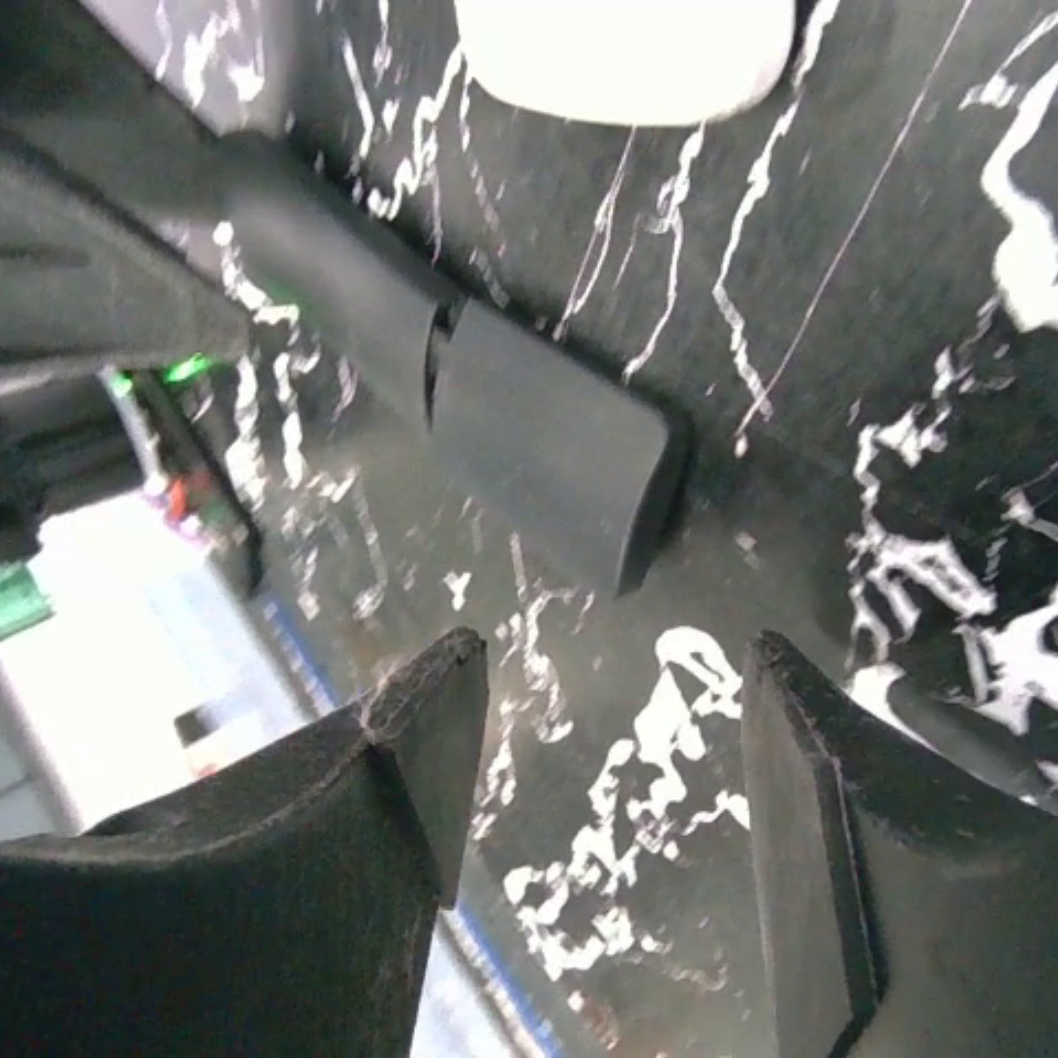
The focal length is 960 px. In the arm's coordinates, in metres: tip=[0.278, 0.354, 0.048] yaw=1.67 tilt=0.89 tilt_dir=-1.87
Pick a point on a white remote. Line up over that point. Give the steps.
White remote: at (589, 60)
Going straight down, the gripper lands at: (745, 576)
Gap right in the picture ~ -0.013 m
Gap up in the picture ~ 0.082 m
Picture right, in the arm's axes = (cos(yaw), sin(yaw)) = (cos(1.67), sin(1.67)) = (-0.099, 0.995)
Picture up, in the arm's axes = (-sin(yaw), cos(yaw)) = (-0.995, -0.099)
Move = gap right * picture right + gap up * picture up = -0.013 * (-0.099, 0.995) + 0.082 * (-0.995, -0.099) = (-0.080, -0.021) m
Goal = tip + move = (0.278, 0.354) + (-0.080, -0.021) = (0.198, 0.333) m
Length of the move = sqrt((-0.080)**2 + (-0.021)**2) = 0.083 m
Lined up to begin with (within 0.02 m)? 0.083 >= 0.02, so no
